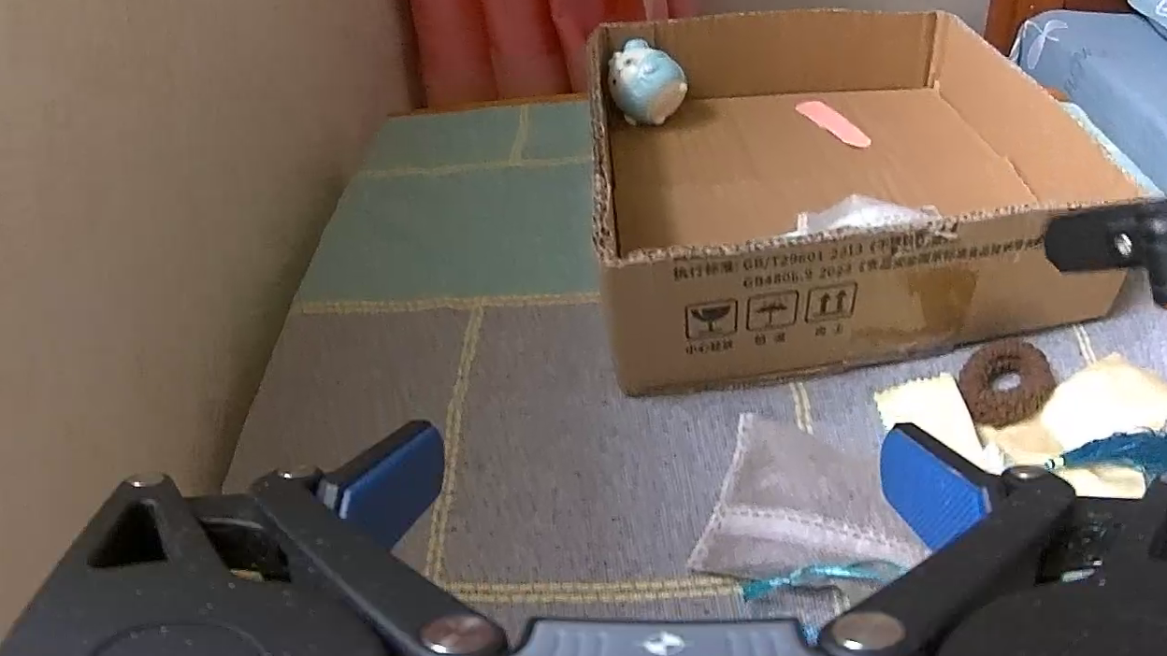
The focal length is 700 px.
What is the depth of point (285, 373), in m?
0.31
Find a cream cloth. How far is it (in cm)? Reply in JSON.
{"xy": [1106, 399], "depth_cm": 26.1}
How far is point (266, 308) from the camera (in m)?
0.34
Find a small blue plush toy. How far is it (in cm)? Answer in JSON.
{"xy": [648, 83], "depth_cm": 41.7}
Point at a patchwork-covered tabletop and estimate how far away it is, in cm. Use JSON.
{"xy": [522, 460], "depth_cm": 27.3}
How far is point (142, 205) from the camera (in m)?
0.24
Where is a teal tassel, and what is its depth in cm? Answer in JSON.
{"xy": [1130, 460], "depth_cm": 23.8}
